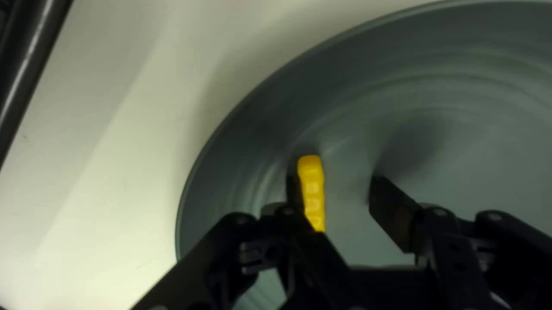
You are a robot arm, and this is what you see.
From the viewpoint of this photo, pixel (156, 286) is 9 cm away.
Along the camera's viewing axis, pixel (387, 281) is 9 cm out.
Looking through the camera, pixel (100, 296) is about 24 cm away.
